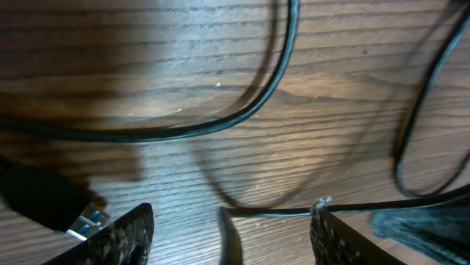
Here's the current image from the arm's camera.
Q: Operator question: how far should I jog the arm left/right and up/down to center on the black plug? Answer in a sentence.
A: Move 73 millimetres to the left and 12 millimetres up.
